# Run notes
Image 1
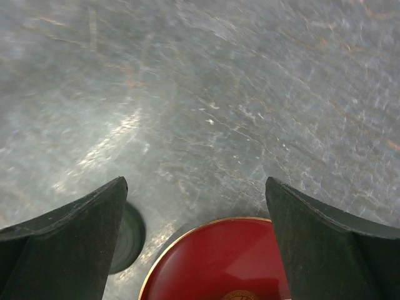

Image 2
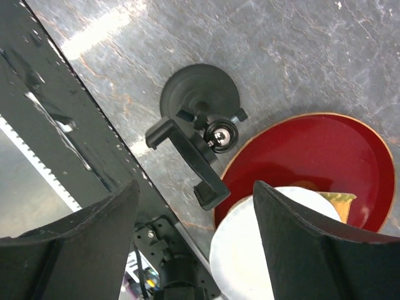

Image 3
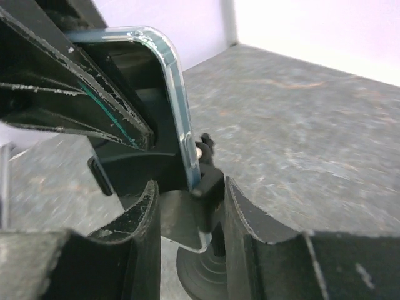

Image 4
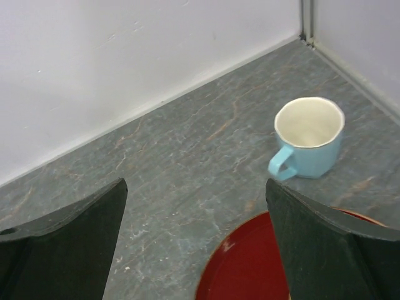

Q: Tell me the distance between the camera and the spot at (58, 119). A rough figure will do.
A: 606 mm
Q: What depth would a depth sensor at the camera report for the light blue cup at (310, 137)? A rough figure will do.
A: 345 mm
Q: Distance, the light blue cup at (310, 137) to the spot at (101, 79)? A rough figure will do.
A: 463 mm
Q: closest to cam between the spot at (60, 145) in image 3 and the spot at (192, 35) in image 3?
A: The spot at (60, 145) in image 3
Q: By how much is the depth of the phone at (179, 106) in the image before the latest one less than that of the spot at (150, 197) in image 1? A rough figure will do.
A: 262 mm
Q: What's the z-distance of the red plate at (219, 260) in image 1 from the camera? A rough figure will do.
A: 362 mm
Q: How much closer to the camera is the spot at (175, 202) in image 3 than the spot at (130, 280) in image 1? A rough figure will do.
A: 220 mm
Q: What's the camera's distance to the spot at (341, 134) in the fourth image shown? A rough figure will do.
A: 296 mm
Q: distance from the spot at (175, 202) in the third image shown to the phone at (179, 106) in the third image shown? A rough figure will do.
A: 64 mm
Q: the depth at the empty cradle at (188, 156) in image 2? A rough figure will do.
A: 171 mm
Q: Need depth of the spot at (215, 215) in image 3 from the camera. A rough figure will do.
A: 149 mm
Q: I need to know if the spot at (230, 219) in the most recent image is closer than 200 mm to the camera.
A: No
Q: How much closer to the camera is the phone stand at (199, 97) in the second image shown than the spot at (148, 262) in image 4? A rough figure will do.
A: 73 mm
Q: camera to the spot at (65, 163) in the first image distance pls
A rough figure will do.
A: 368 mm
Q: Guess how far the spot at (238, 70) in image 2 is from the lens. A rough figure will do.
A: 339 mm
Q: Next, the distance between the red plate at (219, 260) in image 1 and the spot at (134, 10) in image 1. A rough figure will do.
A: 402 mm
